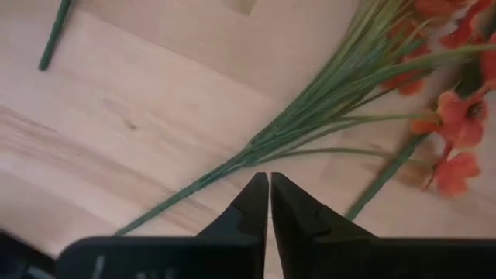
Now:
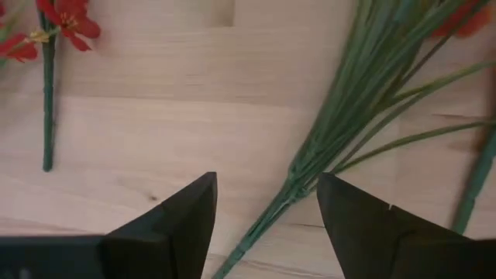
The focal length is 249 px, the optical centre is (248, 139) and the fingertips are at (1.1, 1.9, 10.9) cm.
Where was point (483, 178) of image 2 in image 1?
[374, 193]
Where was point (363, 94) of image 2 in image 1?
[319, 107]
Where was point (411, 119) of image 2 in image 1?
[347, 137]
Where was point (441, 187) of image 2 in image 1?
[347, 190]
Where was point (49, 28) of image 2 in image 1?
out of view
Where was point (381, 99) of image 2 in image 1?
[333, 115]
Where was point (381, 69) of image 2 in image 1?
[339, 94]
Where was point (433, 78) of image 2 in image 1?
[369, 114]
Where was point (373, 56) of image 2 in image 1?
[335, 84]
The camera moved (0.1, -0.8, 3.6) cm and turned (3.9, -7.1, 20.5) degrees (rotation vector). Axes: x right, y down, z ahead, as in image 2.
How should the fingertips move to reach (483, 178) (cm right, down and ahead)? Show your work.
Match in image 1: (374, 193)
Lens distortion: small
With the camera's turn undone = (374, 193) rotated by (-3.9, 7.1, -20.5) degrees = (432, 158)
Disparity in x = 432 - 483 = -51 px
Pixels from centre = 432 - 248 = 184 px
Depth = (focal length * move right - pixels from centre * move ahead) / disparity = (249 * 0.1 - 184 * 3.6) / (-51) = (24.9 - 662.4) / (-51) = -637.5 / (-51) = 12.5 cm
Right of the camera = (x - centre x) * depth / focal length = (483 - 248) * 12.5 / 249 = 11.8 cm
Down from the camera = (y - centre y) * depth / focal length = (178 - 139) * 12.5 / 249 = 2.0 cm
Offset = (right, down, depth) - fingertips = (11.8, 2.0, 12.5) - (1.1, 1.9, 10.9) = (10.7, 0.1, 1.6) cm
If I closed now, would that point be between the fingertips? no
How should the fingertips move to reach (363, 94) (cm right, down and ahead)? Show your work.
Match in image 1: (319, 107)
Lens distortion: small
With the camera's turn undone = (319, 107) rotated by (-3.9, 7.1, -20.5) degrees = (339, 94)
Disparity in x = 339 - 363 = -24 px
Pixels from centre = 339 - 248 = 91 px
Depth = (focal length * move right - pixels from centre * move ahead) / disparity = (249 * 0.1 - 91 * 3.6) / (-24) = (24.9 - 327.6) / (-24) = -302.7 / (-24) = 12.6 cm
Right of the camera = (x - centre x) * depth / focal length = (363 - 248) * 12.6 / 249 = 5.8 cm
Down from the camera = (y - centre y) * depth / focal length = (94 - 139) * 12.6 / 249 = -2.3 cm
Offset = (right, down, depth) - fingertips = (5.8, -2.3, 12.6) - (1.1, 1.9, 10.9) = (4.7, -4.2, 1.7) cm
If I closed now, would that point be between the fingertips? no
